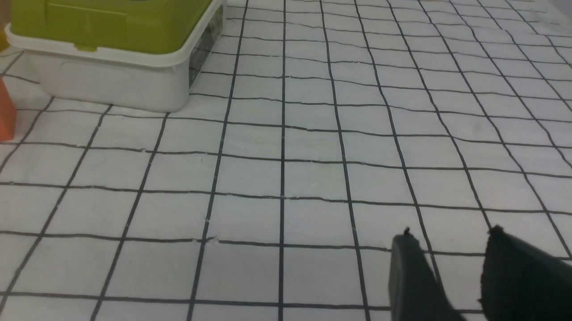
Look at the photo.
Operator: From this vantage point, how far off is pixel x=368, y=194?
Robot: The camera is 338 millimetres from pixel x=368, y=194.
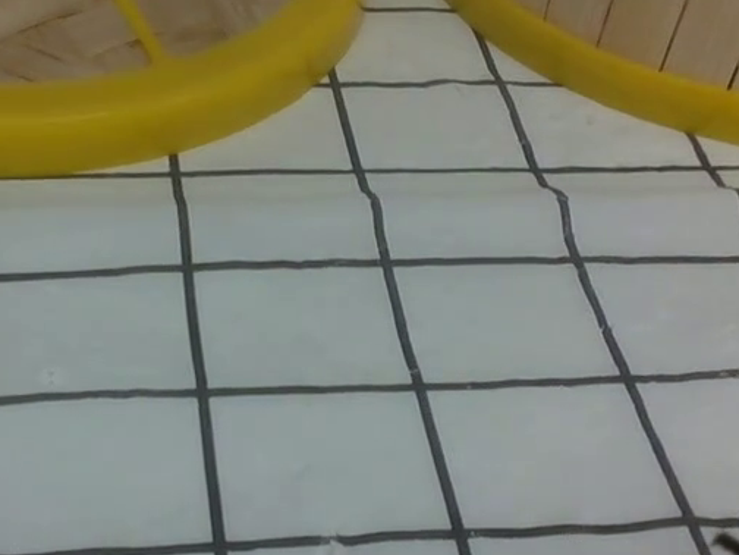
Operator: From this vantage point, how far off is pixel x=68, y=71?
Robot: The camera is 330 millimetres from pixel x=68, y=71.
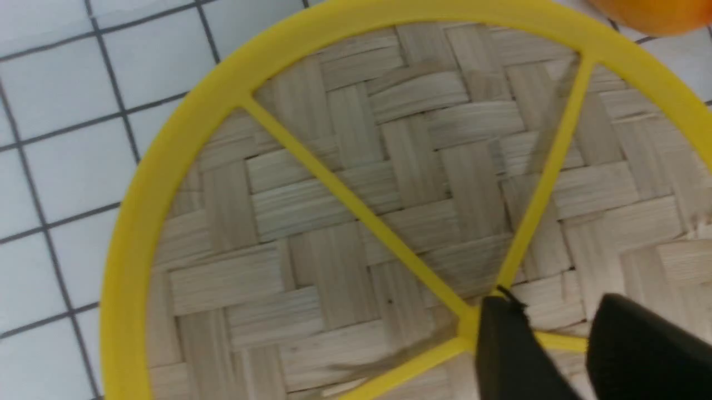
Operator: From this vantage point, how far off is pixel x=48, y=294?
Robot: The camera is 209 millimetres from pixel x=48, y=294.
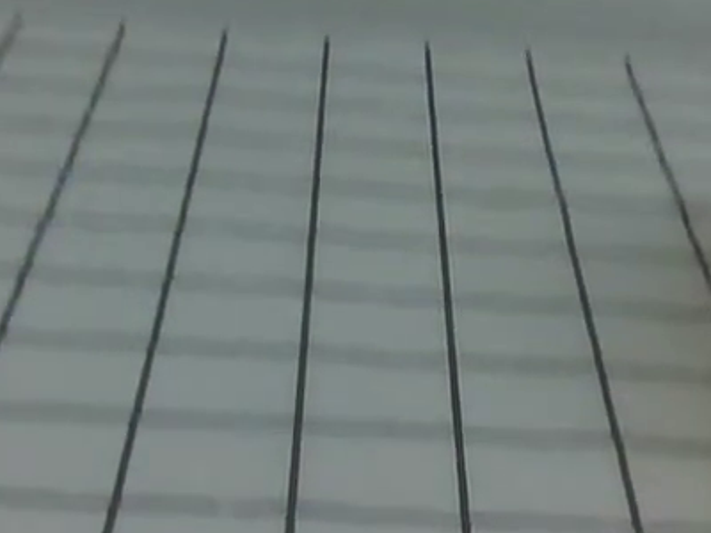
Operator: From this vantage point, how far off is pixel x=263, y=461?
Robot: The camera is 464 millimetres from pixel x=263, y=461.
